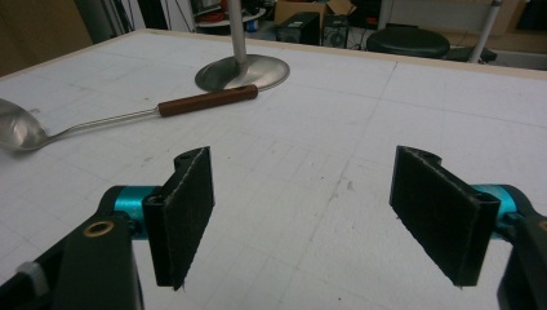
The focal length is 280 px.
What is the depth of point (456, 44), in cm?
176.9
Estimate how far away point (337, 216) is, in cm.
21.7
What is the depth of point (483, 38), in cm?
153.8
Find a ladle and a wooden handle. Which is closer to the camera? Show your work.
Ladle: at (23, 136), depth ≈ 31.0 cm
Wooden handle: at (172, 107), depth ≈ 34.3 cm
Depths: 31.0 < 34.3
Closer to the camera: ladle
